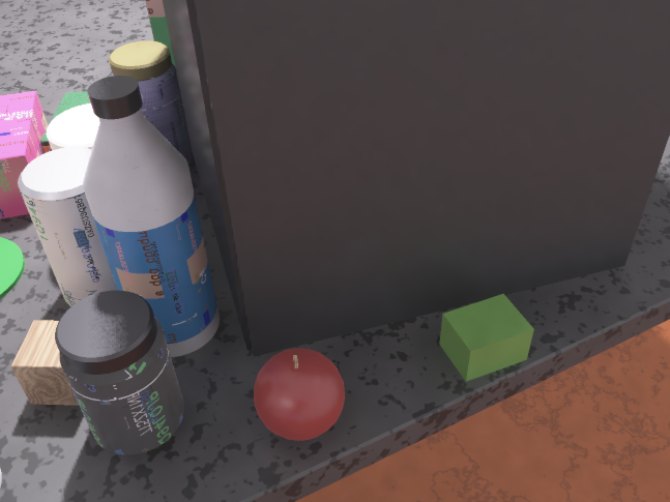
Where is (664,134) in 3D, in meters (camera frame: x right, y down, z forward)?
(0.233, -0.083, 0.502)

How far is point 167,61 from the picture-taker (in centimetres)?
64.0

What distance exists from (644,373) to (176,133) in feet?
4.59

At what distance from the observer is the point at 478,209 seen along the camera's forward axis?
0.49m

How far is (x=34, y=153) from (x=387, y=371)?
404mm

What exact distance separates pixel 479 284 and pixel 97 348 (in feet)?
0.96

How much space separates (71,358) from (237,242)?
0.405 ft

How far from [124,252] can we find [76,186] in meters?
0.07

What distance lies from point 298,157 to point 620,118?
226 millimetres

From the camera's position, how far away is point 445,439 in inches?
61.04

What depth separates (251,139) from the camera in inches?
15.88

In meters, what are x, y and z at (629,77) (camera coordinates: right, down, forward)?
(0.190, -0.112, 0.459)

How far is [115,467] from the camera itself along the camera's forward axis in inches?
17.88

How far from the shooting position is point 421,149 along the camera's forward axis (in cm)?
44.6

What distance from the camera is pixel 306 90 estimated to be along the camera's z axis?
1.293 feet

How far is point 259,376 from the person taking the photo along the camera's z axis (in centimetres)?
45.2

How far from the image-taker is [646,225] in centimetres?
62.6

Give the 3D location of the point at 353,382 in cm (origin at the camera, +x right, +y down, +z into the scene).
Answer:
(1.3, 9.5, 50.2)
